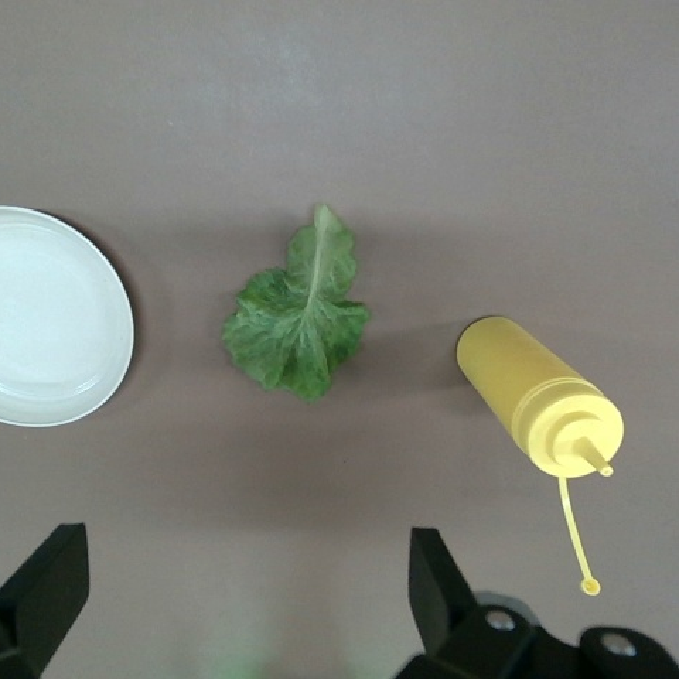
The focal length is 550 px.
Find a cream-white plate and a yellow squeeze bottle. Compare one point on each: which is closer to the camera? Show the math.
Cream-white plate: pixel (19, 316), depth ≈ 48.8 cm
Yellow squeeze bottle: pixel (535, 389), depth ≈ 35.6 cm
Comparison: 35.6 < 48.8
Closer: yellow squeeze bottle
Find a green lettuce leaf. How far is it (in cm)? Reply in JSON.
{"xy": [297, 323], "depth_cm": 47.6}
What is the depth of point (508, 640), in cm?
9.9
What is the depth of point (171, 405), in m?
0.522
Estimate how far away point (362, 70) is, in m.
0.427
